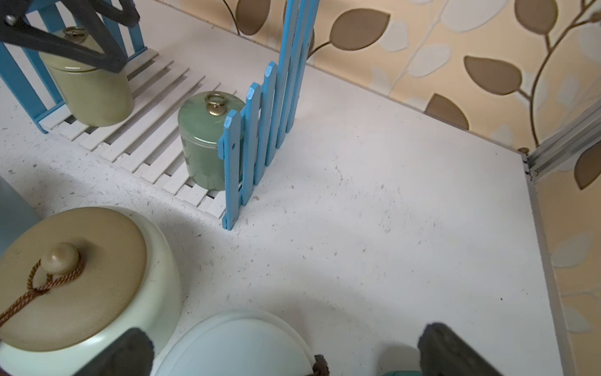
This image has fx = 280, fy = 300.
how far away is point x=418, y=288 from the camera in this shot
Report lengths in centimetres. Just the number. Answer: 36
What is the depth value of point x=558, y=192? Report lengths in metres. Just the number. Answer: 0.53
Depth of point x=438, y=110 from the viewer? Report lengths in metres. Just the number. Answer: 0.59
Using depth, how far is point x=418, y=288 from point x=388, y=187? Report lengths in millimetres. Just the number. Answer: 147
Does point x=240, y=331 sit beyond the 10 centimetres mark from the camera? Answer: Yes
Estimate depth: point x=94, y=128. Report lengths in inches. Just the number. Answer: 14
